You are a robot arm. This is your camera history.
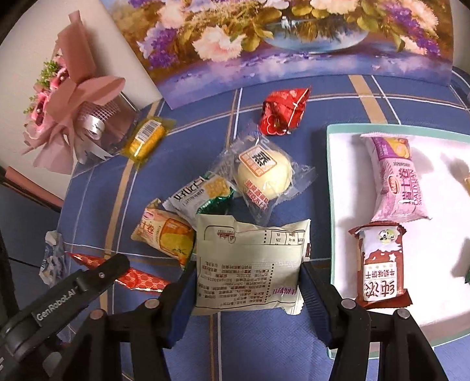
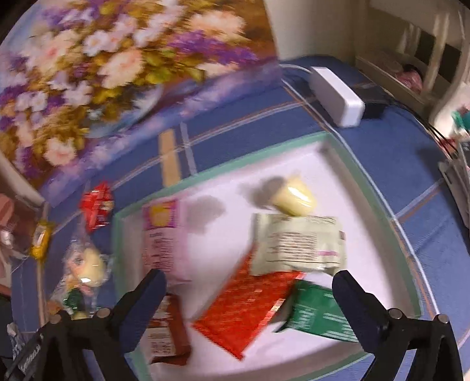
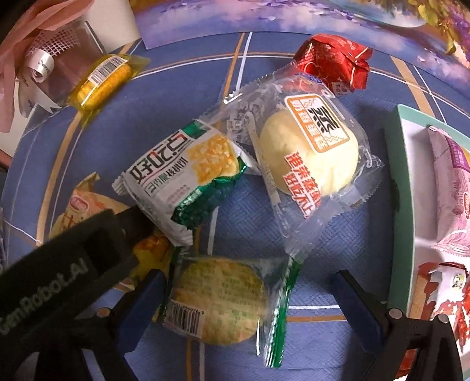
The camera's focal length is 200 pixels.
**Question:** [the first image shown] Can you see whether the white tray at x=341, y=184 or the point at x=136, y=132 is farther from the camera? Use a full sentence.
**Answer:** Looking at the white tray at x=341, y=184 and the point at x=136, y=132, the one further back is the point at x=136, y=132.

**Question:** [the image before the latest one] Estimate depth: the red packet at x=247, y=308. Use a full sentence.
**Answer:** In camera coordinates, the red packet at x=247, y=308 has a depth of 16 centimeters.

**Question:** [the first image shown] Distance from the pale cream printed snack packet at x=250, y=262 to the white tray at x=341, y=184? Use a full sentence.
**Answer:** The pale cream printed snack packet at x=250, y=262 lies at a distance from the white tray at x=341, y=184 of about 14 centimeters.

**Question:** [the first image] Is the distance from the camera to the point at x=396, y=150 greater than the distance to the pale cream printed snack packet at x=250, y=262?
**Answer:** Yes

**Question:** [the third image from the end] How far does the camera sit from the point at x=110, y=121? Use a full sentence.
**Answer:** The camera's distance to the point at x=110, y=121 comes out to 36 centimeters.

